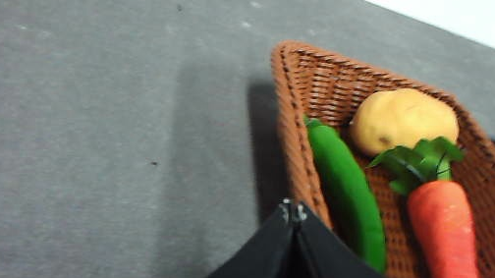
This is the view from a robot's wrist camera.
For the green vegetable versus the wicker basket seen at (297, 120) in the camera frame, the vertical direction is down.
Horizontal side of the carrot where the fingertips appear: left
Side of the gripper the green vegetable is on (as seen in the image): right
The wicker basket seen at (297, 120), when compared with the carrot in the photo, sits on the left.
